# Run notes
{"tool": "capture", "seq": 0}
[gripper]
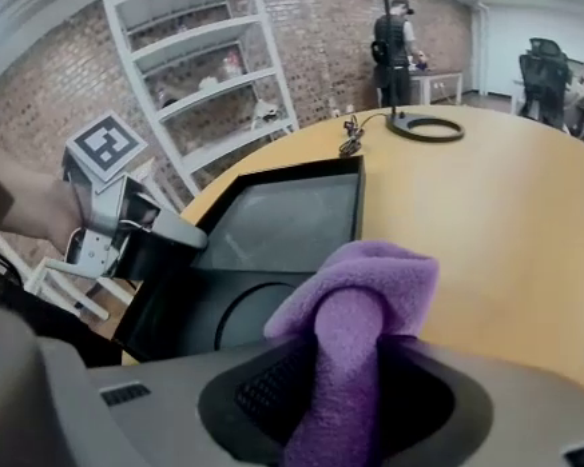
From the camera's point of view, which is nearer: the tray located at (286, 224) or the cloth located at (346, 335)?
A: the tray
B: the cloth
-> B
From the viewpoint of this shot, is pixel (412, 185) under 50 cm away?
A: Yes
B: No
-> A
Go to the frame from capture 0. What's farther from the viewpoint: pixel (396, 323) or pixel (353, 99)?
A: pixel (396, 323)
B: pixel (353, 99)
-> B
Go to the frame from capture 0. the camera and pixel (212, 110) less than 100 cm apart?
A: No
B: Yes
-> A
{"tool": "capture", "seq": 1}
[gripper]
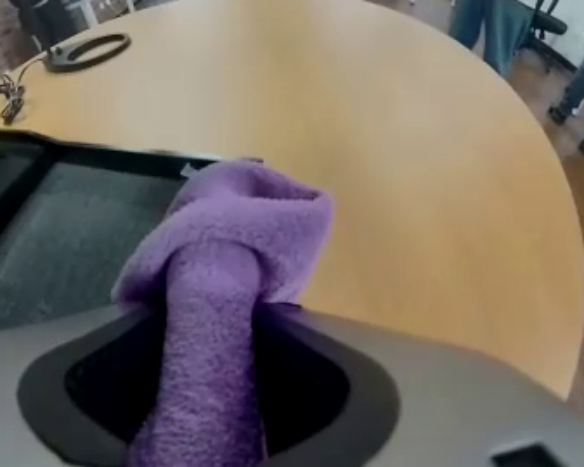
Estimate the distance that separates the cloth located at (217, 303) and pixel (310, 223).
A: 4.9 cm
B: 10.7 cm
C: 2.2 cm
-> A
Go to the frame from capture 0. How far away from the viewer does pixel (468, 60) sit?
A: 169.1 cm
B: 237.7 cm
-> B
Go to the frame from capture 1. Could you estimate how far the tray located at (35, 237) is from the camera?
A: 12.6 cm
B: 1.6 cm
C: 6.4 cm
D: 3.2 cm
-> A
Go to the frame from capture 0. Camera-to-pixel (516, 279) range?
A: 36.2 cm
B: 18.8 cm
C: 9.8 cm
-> C
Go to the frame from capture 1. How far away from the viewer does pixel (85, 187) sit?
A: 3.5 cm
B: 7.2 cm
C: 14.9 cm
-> C
